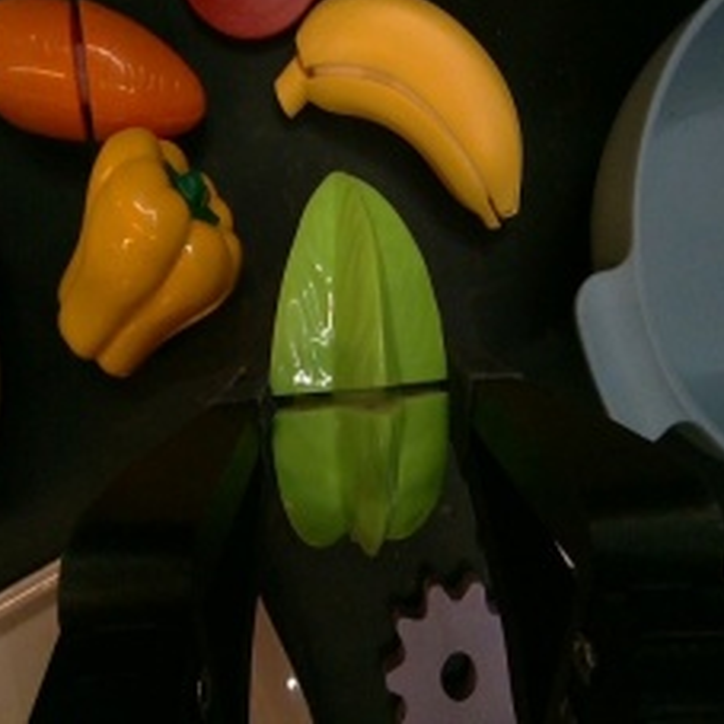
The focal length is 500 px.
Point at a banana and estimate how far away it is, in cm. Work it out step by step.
Pixel: (422, 84)
Edges: (300, 26), (520, 148)
Apparent size = √((520 - 300)² + (148 - 26)²) = 252 px
Physical size ≈ 8.3 cm
Distance from the camera = focal length × physical size / apparent size = 500 × 8.3 / 252 = 16.5 cm
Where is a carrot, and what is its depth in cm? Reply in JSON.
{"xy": [68, 62], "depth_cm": 16.0}
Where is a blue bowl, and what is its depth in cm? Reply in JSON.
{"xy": [677, 228], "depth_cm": 19.5}
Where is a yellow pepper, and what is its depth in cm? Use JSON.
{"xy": [145, 243], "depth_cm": 14.4}
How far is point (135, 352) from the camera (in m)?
0.161
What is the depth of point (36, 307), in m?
0.182
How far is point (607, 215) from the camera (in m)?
0.157
